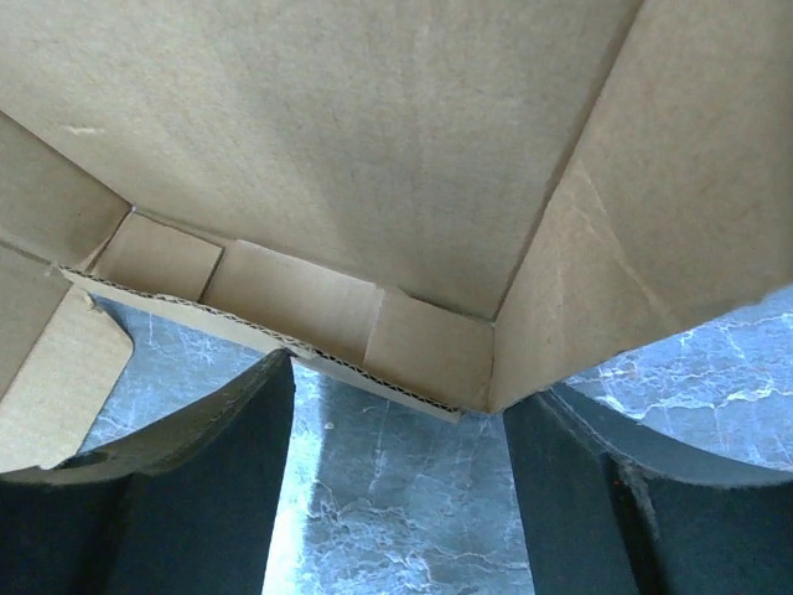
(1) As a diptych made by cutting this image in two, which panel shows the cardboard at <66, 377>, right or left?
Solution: left
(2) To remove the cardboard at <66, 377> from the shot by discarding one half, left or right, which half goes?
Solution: left
